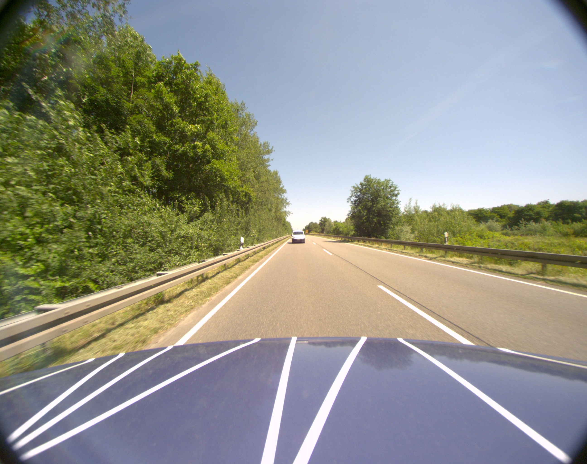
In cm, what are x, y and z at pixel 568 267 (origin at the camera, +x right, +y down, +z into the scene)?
(708, 86, 533)

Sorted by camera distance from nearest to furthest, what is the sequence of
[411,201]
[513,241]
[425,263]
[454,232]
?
[425,263] < [513,241] < [454,232] < [411,201]

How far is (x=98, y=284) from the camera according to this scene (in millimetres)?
5133

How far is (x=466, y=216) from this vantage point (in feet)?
109

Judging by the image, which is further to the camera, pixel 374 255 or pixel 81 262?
pixel 374 255

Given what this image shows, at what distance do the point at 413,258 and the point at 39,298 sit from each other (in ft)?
44.9

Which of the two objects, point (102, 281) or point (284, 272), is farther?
point (284, 272)

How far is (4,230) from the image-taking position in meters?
3.49

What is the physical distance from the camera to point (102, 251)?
581cm

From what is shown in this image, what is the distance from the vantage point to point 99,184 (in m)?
5.34

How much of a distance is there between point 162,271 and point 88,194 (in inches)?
178

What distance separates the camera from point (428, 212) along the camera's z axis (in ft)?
124

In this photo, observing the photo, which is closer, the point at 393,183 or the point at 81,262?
the point at 81,262

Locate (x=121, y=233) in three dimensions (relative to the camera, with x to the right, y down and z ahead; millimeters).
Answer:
(-5293, -15, 6285)

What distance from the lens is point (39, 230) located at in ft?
14.1

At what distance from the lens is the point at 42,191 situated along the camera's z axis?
17.4ft

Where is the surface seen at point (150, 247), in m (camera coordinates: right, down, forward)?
(-4.75, 0.44, 6.79)

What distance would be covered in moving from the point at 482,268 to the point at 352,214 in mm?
22403

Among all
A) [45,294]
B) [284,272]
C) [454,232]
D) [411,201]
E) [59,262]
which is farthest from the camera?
[411,201]

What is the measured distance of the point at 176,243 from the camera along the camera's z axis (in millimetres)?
9104

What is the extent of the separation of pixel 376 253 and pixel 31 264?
594 inches

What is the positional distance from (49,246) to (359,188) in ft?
98.7

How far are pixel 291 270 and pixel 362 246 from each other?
499 inches
